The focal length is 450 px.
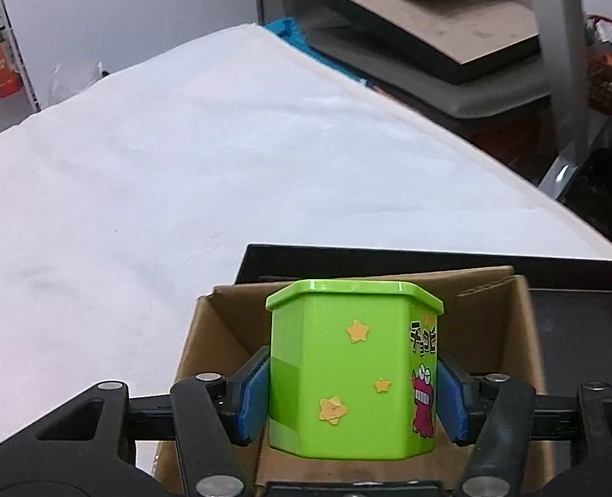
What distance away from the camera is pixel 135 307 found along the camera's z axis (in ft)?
1.029

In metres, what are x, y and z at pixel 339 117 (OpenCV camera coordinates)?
(0.032, -0.134, 0.449)

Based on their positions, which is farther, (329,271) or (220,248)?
(220,248)

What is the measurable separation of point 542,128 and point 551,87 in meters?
0.269

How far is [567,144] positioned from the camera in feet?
1.850

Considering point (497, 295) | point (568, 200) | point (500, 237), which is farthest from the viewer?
point (568, 200)

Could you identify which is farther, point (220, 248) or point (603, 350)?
point (220, 248)

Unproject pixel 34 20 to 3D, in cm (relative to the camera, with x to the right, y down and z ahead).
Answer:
(-86.3, -69.3, 109.3)

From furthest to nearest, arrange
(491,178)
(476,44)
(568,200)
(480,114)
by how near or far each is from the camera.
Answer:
1. (568,200)
2. (476,44)
3. (480,114)
4. (491,178)

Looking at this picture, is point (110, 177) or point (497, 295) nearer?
point (497, 295)

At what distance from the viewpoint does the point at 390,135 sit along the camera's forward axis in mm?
419

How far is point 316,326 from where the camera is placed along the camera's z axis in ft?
0.361

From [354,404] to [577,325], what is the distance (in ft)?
0.787

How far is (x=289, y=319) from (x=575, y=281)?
0.251 meters

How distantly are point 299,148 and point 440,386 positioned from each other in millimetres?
341

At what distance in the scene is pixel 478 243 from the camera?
32.3 cm

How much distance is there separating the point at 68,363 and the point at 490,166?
37.9 centimetres

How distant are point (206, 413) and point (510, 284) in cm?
16.3

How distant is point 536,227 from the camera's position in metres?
0.327

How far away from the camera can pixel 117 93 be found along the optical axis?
1.780 ft

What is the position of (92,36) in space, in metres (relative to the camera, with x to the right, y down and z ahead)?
(-0.706, -0.672, 1.230)

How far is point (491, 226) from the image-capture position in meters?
0.333

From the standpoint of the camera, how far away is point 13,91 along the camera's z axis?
1.623m
